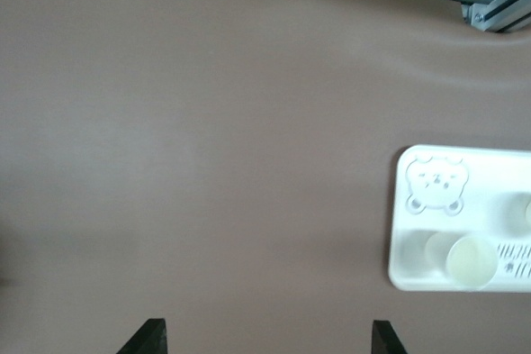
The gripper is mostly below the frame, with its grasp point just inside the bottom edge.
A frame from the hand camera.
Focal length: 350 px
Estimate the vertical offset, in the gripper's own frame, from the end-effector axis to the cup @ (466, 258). Down 0.038 m
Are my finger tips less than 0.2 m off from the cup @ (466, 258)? No
